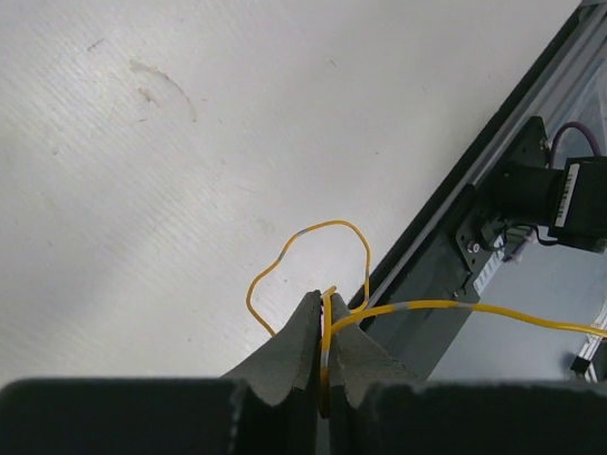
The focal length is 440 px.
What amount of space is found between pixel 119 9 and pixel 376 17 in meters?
0.194

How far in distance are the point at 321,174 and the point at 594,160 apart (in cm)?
26.7

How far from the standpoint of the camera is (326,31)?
12.87 inches

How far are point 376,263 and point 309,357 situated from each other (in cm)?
32.4

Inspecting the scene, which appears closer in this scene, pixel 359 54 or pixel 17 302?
pixel 17 302

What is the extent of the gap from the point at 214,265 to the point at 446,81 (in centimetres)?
27.8

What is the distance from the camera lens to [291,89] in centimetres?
31.9

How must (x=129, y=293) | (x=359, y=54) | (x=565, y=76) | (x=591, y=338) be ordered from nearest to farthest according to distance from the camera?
(x=129, y=293) → (x=359, y=54) → (x=565, y=76) → (x=591, y=338)

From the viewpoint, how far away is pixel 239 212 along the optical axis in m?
0.313

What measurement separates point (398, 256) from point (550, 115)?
0.980 feet

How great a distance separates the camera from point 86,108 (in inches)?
9.72

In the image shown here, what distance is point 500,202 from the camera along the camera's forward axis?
0.479m

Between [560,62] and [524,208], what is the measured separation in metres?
0.216

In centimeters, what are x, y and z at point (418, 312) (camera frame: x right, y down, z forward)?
(12.1, 8.9, 45.1)

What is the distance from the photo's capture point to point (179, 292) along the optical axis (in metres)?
0.297

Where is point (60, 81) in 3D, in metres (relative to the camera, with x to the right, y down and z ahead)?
(-0.126, -0.076, 0.238)

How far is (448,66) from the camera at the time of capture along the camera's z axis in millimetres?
412

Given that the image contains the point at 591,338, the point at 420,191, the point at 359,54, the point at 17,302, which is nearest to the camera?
the point at 17,302

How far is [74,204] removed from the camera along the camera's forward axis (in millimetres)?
251

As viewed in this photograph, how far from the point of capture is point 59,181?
24.5 cm

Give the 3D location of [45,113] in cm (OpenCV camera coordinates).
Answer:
(-13.4, -5.9, 23.6)

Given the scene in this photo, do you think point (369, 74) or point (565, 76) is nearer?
point (369, 74)

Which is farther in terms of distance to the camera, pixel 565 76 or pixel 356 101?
pixel 565 76
